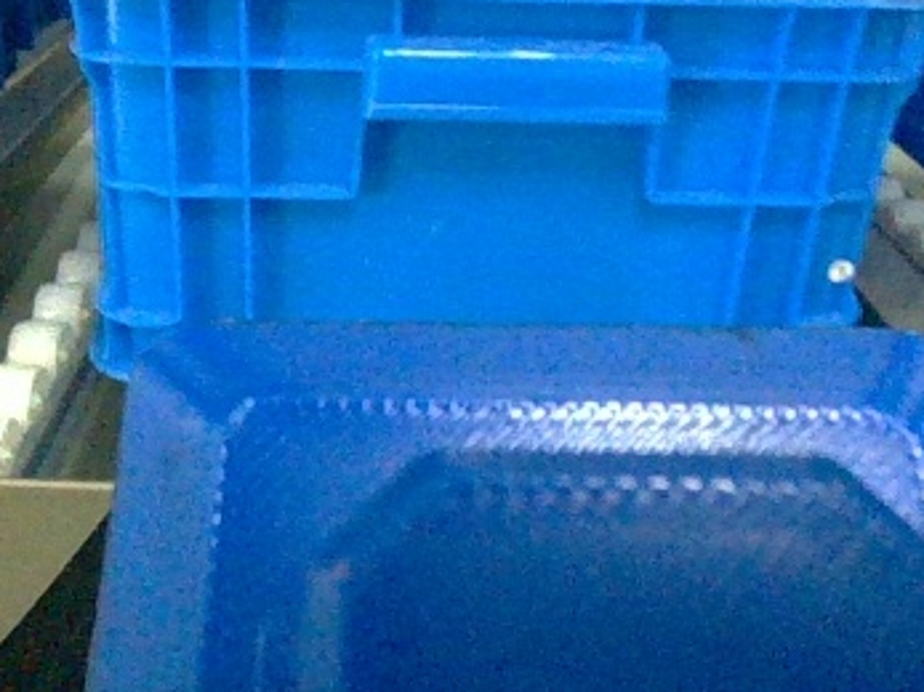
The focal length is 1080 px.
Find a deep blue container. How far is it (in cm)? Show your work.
Pixel: (576, 97)
Opposite edges: (97, 121), (920, 62)
Size in pixels = √((920 - 97)² + (121 - 62)²) = 825 px
Actual size ≈ 29.1 cm
Distance from the camera = focal length · actual size / size in pixels = 1080 · 29.1 / 825 = 38.1 cm
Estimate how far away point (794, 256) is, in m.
0.407
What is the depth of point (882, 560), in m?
0.074
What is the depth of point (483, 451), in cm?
8.1
